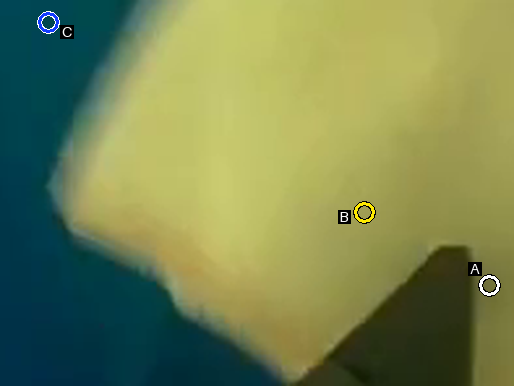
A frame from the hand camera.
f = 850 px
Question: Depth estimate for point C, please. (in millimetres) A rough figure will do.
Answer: Approx. 158 millimeters.

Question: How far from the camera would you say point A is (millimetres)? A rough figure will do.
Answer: Approx. 114 millimeters.

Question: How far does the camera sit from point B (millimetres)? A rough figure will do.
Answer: Approx. 122 millimeters.

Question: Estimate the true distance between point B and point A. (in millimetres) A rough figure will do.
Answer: Approx. 21 millimeters.

